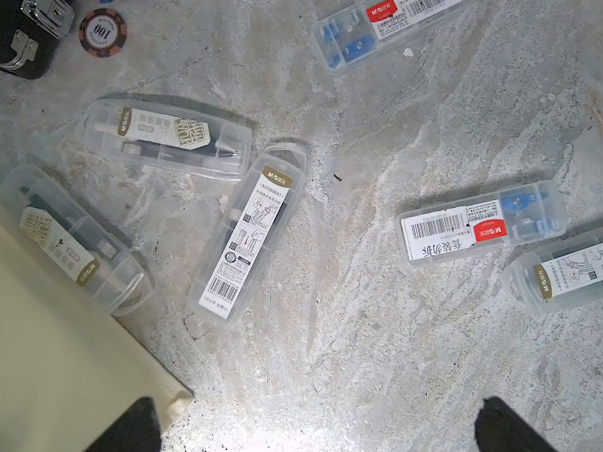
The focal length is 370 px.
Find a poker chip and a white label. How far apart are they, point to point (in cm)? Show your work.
Poker chip: at (100, 33), depth ≈ 32.0 cm
White label: at (583, 268), depth ≈ 28.8 cm
Difference across the image ≈ 43.3 cm
Depth difference = 32.0 - 28.8 = 3.2 cm
Straight-line distance = √(difference across the image² + depth difference²) = √(43.3² + 3.2²) = 43.4 cm
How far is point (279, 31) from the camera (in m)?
0.325
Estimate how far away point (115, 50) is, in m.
0.320
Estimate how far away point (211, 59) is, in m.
0.322
